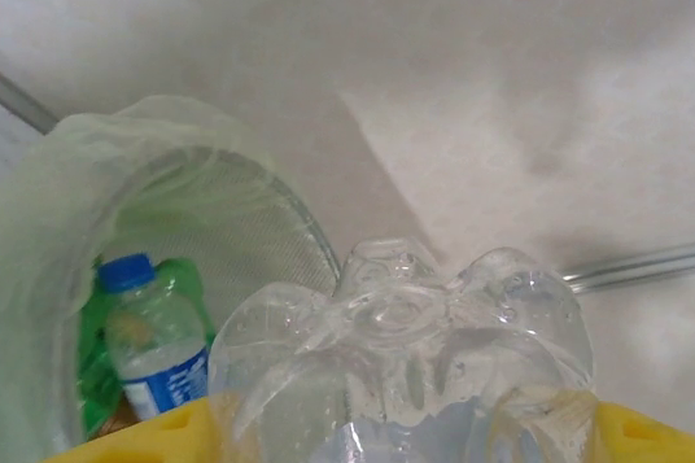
[request] Can you tell how far the bottle at (156, 344) is from the camera? I need it in mm.
[reply] 321 mm
[request] Teleop here, how wide is the blue cap so I can set the jaws? I need it in mm.
[reply] 19 mm
[request] Taking depth into account, what's the distance between the blue cap at (121, 275) and the bottle at (156, 344)? I need it in mm.
[reply] 48 mm
